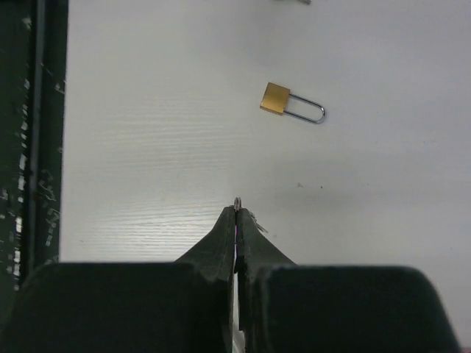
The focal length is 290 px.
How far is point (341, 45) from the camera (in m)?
0.331
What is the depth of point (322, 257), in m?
0.308
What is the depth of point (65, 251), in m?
0.314
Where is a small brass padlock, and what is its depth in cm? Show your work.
Location: (277, 95)
Edges: (264, 95), (325, 116)
Size in pixels = √((325 − 264)² + (116 − 95)²) = 65 px
Actual size ≈ 7.3 cm
Depth = focal length × actual size ÷ size in pixels = 290 × 7.3 ÷ 65 = 32.6 cm
